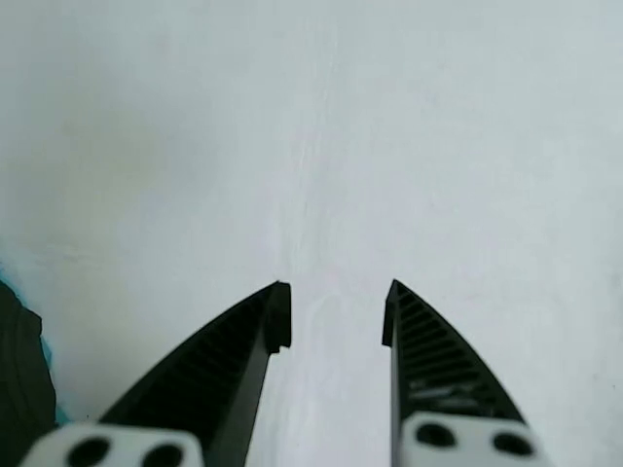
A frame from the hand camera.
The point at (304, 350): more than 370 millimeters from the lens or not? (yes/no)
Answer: no
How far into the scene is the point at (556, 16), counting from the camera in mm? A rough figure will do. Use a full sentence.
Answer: In camera coordinates, the point at (556, 16) has a depth of 280 millimeters.
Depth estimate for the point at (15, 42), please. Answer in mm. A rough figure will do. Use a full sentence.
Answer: The picture puts the point at (15, 42) at a depth of 305 millimeters.
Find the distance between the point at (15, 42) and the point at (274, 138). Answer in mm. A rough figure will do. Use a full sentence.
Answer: The distance of the point at (15, 42) from the point at (274, 138) is about 196 millimeters.
